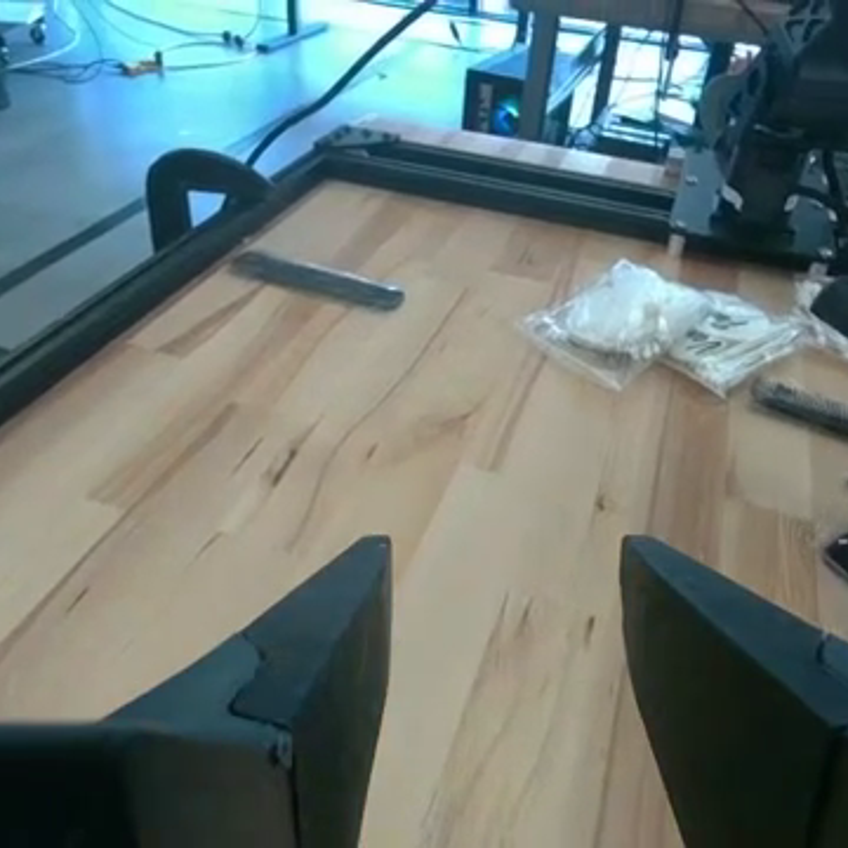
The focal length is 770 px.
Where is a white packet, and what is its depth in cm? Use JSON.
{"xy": [608, 330], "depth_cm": 46.5}
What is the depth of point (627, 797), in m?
0.262
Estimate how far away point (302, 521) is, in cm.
35.5
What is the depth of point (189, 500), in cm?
35.9
